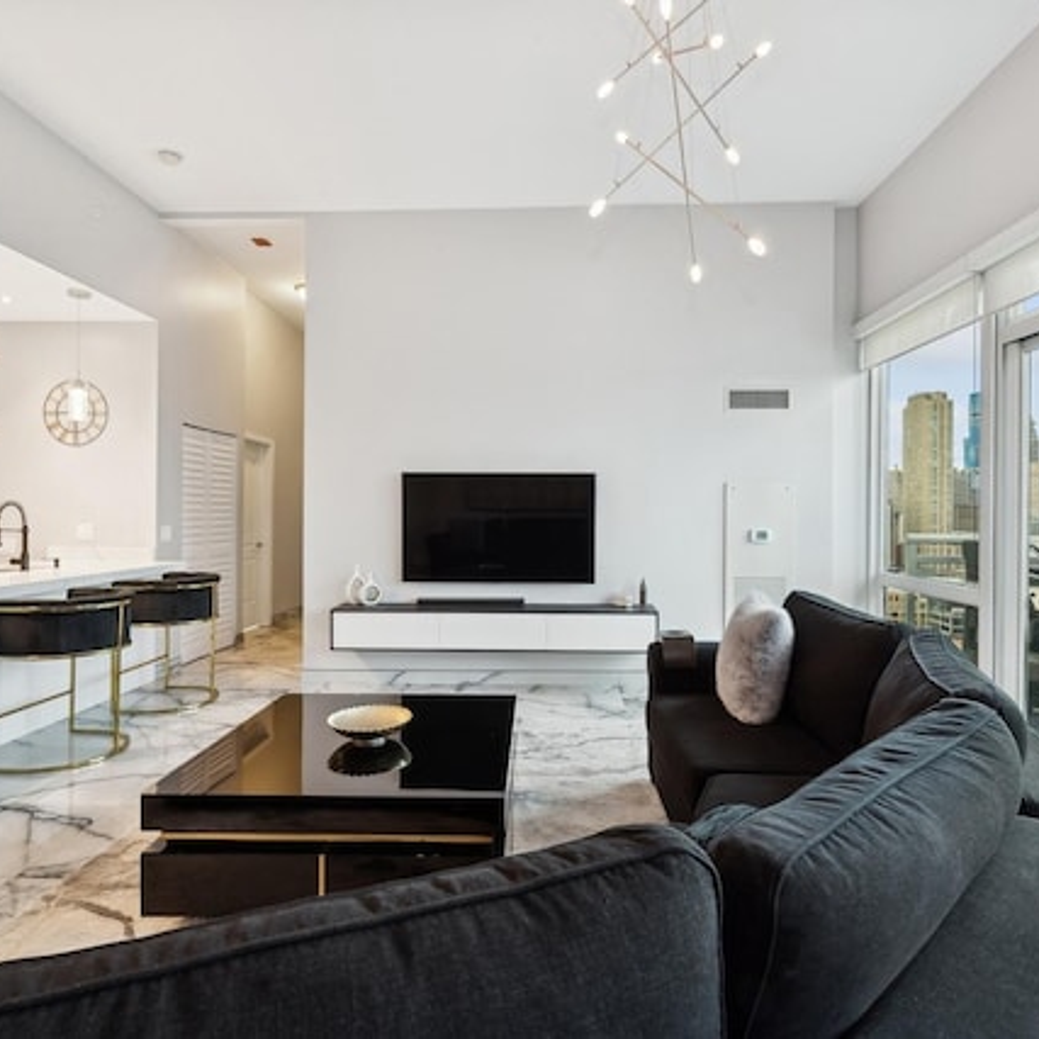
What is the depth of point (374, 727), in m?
2.29
